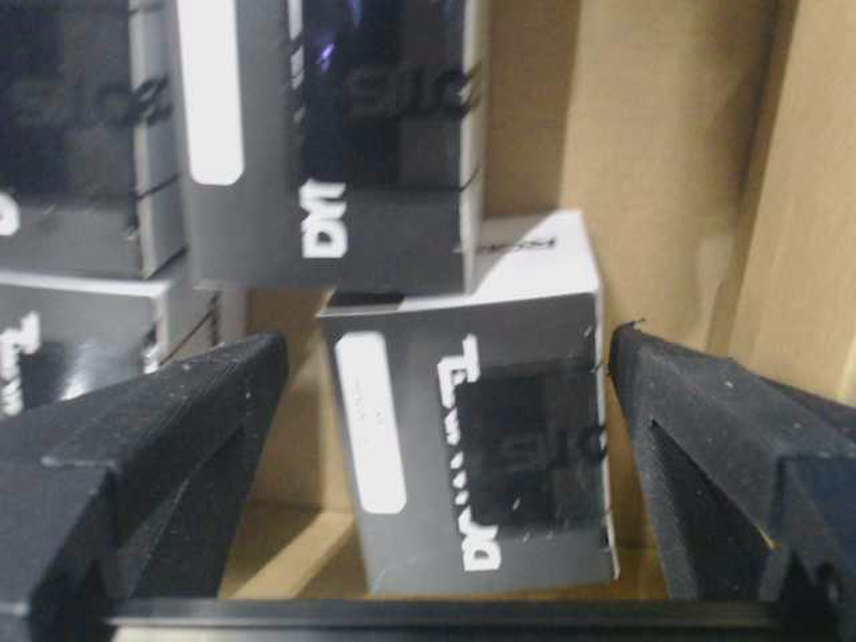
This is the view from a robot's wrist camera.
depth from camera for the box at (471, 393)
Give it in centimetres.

15.5 cm.

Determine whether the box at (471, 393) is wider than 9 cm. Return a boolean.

False

